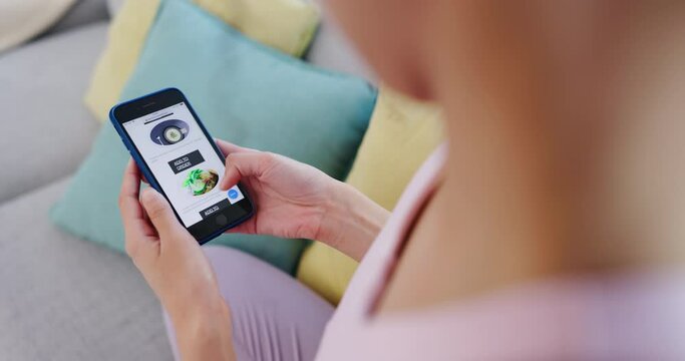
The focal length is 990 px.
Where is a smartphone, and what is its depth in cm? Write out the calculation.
Position in the image: (182, 162)
Opposite edges: (135, 100), (228, 227)
Apparent size = sqrt((228 - 135)^2 + (227 - 100)^2) = 157 px
Real size ≈ 13.0 cm
Depth = focal length * real size / apparent size = 990 * 13.0 / 157 = 82.0 cm
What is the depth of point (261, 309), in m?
0.990
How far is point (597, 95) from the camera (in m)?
0.531
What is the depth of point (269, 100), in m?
1.002
